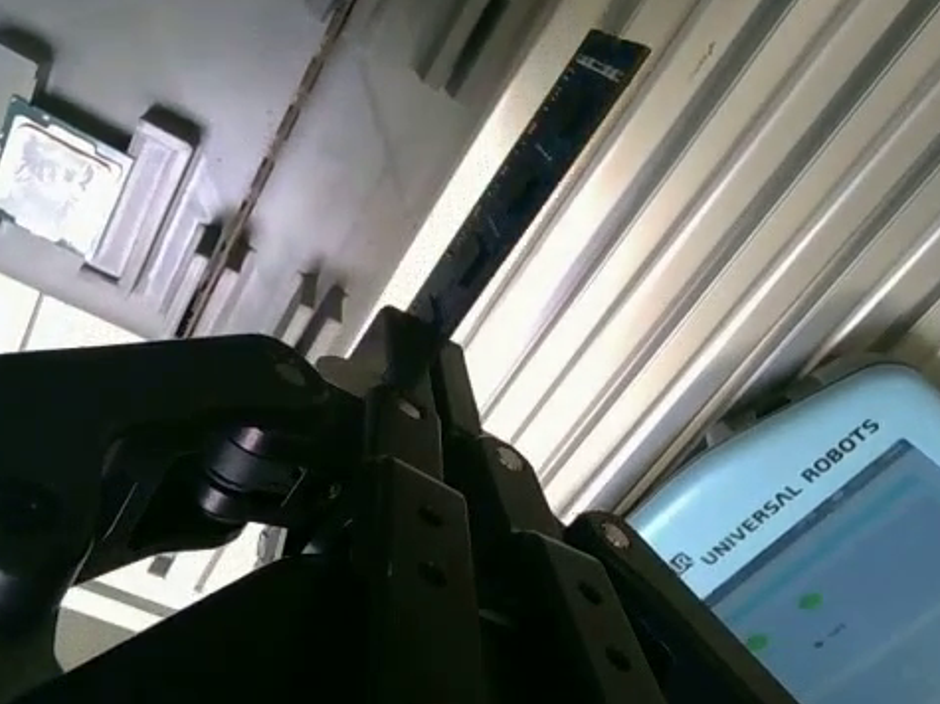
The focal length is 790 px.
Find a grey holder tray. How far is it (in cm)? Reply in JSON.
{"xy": [149, 32], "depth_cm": 22.8}
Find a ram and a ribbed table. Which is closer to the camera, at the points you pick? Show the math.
Ram: at (533, 180), depth: about 14.0 cm
Ribbed table: at (780, 173), depth: about 26.1 cm
Depths: 14.0 < 26.1
Closer to the camera: ram
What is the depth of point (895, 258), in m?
0.277
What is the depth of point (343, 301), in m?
0.268
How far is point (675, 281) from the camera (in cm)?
27.9
